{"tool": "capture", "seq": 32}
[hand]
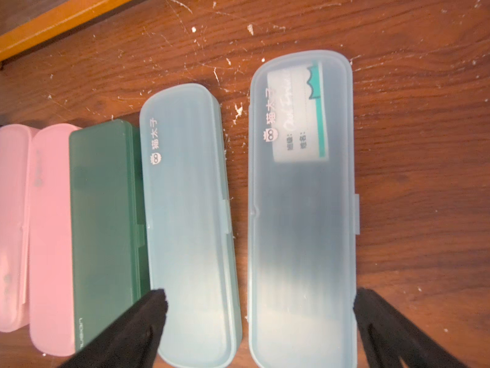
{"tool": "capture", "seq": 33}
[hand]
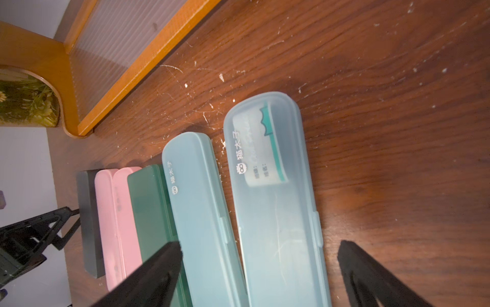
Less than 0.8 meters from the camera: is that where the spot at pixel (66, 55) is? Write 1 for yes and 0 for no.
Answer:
1
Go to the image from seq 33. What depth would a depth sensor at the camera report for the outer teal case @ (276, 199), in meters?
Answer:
0.147 meters.
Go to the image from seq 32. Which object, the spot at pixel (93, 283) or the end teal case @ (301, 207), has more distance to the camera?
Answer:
The spot at pixel (93, 283).
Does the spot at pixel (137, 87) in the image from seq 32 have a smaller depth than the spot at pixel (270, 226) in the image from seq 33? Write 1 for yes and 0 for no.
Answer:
0
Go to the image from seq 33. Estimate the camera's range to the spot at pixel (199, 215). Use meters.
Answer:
0.192 meters.
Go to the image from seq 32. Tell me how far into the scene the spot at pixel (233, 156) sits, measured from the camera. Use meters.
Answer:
0.189 meters.
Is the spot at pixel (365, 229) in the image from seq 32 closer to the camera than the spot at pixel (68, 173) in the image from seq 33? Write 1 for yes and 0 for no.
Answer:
1
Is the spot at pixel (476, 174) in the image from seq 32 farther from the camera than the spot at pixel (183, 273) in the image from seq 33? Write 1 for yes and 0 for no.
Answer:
0
